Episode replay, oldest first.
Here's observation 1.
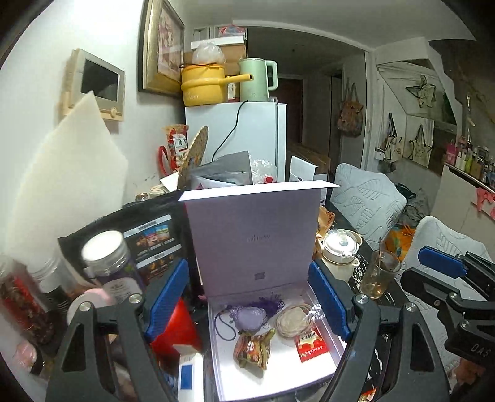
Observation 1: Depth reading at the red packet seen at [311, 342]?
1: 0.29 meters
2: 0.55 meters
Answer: 1
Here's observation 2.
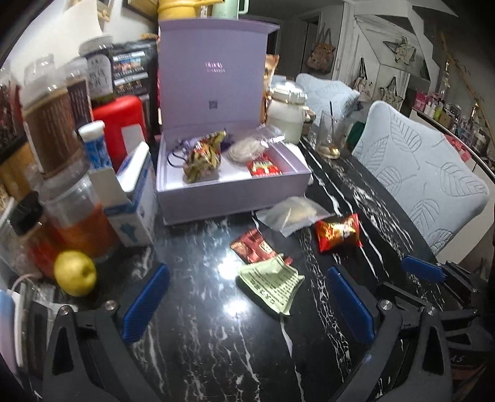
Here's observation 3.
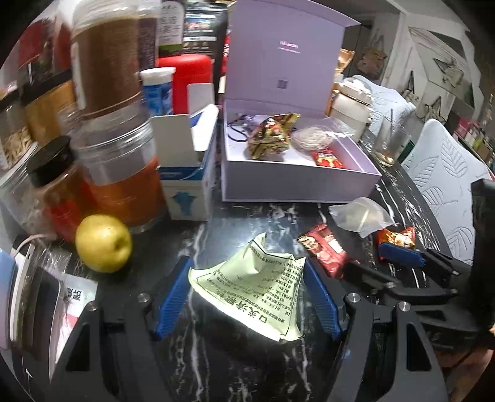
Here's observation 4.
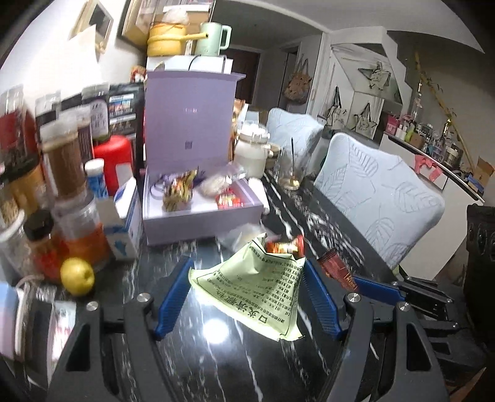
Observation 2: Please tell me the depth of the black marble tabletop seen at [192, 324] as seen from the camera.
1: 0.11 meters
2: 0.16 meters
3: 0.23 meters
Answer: 2
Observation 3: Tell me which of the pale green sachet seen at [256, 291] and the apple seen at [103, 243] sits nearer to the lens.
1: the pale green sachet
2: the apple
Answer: 1
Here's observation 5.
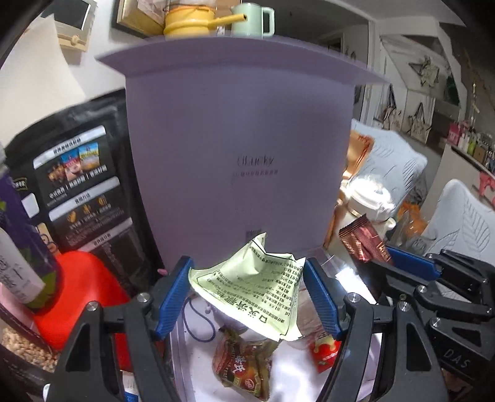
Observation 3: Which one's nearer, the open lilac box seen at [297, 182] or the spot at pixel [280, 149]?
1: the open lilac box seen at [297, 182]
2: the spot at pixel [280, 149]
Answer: 1
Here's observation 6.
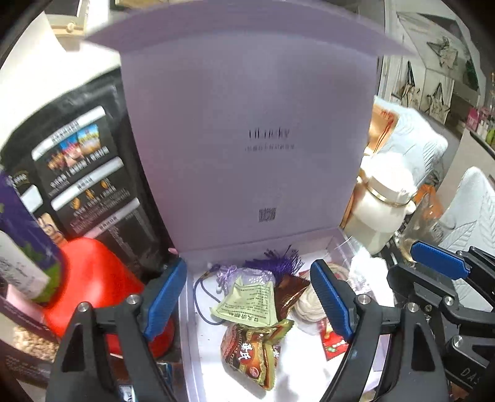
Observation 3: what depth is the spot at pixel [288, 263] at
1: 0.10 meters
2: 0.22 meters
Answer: 1
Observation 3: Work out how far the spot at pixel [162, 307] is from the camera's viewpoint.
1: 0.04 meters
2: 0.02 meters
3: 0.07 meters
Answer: 3
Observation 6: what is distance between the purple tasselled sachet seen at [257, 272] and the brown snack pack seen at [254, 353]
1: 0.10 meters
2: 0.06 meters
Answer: 1
